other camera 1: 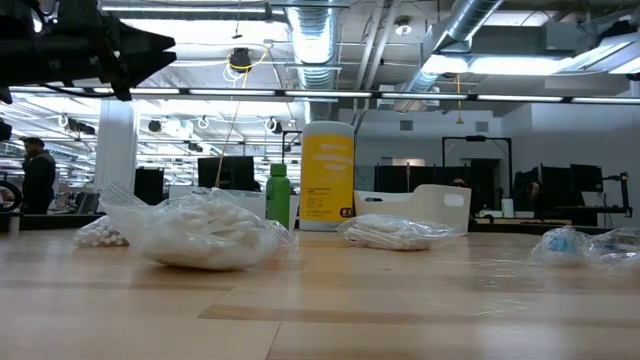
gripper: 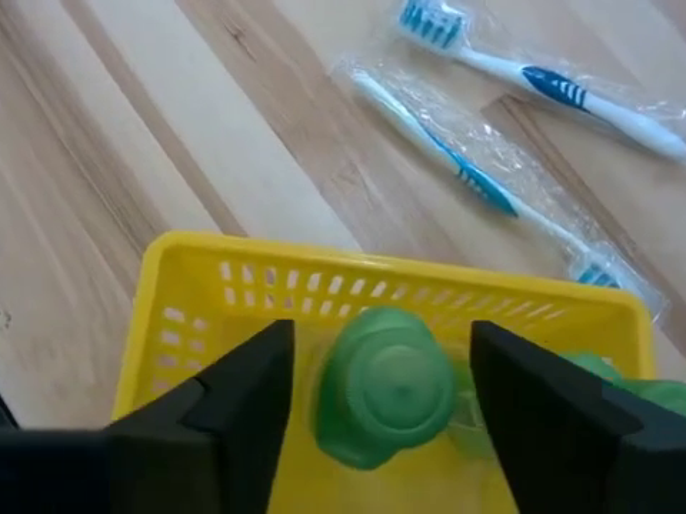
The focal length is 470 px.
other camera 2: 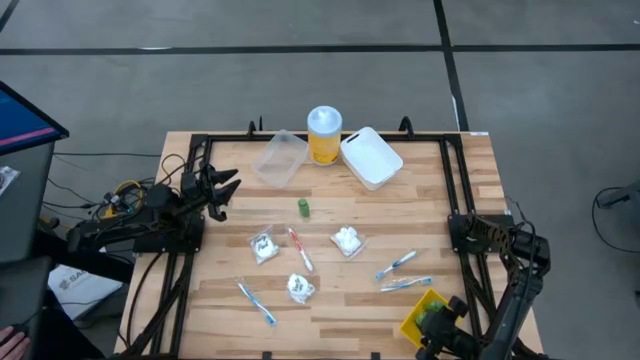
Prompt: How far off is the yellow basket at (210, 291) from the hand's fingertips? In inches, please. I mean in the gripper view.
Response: Approx. 3.1 in

